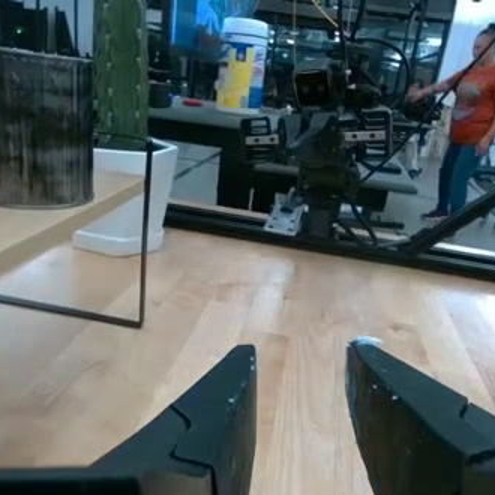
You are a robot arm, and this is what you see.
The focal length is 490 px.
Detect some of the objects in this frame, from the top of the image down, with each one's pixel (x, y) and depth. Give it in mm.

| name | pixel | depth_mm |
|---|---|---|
| green cactus | [120, 26] | 566 |
| white plant pot | [119, 233] | 628 |

